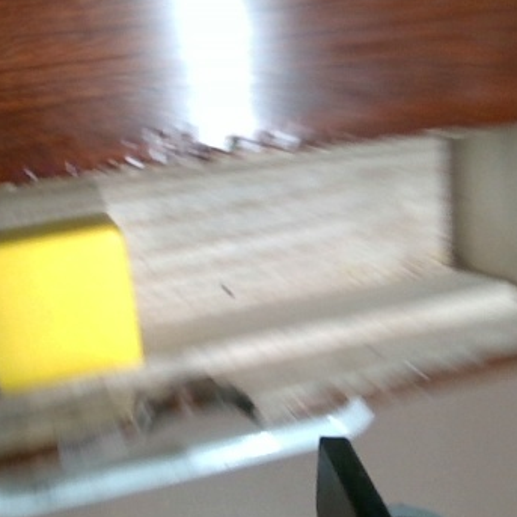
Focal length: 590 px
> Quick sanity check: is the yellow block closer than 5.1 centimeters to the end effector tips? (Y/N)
N
